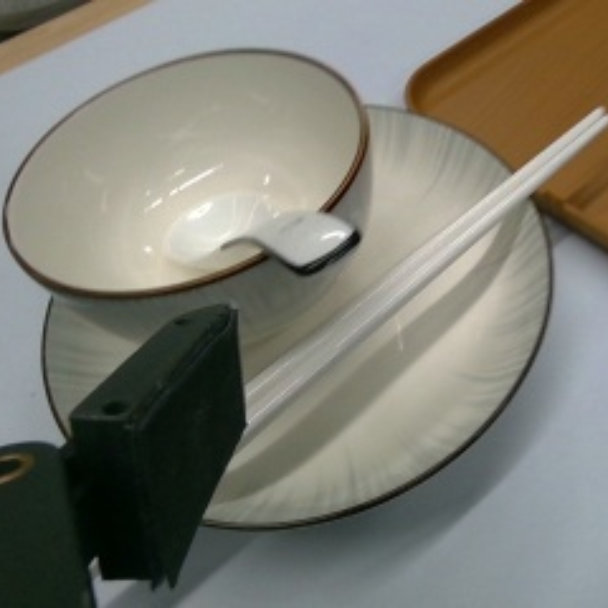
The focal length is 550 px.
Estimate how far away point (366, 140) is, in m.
0.163
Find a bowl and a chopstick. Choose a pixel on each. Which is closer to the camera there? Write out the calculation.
Bowl: at (229, 133), depth ≈ 21.7 cm
Chopstick: at (300, 366), depth ≈ 16.1 cm
Depths: 16.1 < 21.7
Closer to the camera: chopstick
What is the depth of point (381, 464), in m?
0.169
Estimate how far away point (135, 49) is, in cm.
35.1
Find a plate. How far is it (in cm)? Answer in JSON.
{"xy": [409, 399], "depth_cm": 18.7}
